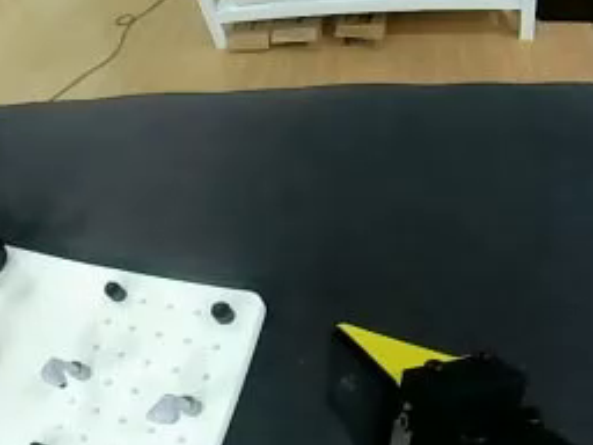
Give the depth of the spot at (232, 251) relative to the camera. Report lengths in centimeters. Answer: I'd say 32.9 cm.
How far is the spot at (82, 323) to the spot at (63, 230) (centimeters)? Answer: It's about 9.8 cm.
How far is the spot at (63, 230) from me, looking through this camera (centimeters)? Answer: Around 36.7 cm.
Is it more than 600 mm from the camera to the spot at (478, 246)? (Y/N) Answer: N
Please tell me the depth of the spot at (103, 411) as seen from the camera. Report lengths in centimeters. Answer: The depth is 26.9 cm.
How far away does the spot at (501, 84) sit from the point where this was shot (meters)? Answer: About 0.368 m from the camera.
